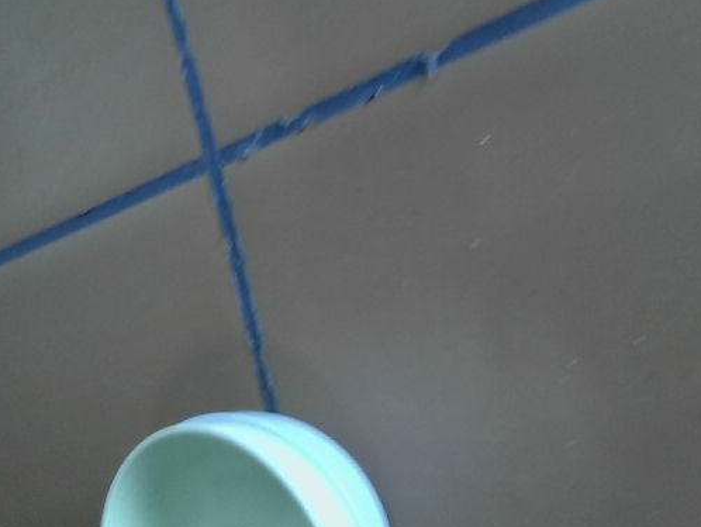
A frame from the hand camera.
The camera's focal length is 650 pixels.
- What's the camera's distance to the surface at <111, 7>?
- Around 14.6 inches
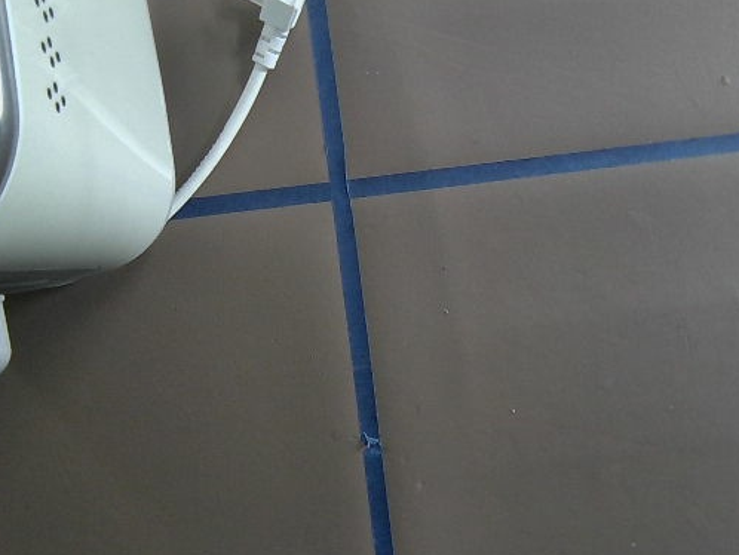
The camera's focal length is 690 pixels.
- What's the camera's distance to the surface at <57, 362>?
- Around 14.1 inches
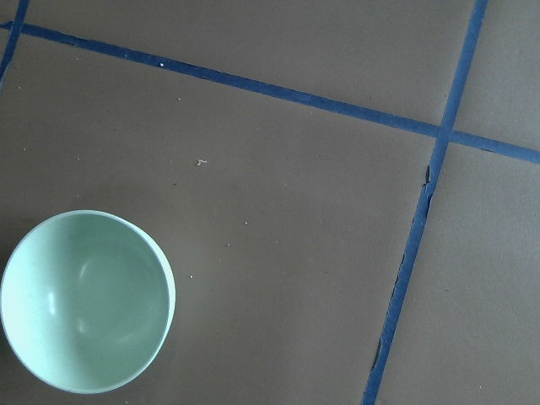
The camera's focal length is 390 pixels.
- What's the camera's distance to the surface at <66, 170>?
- Around 13.9 inches
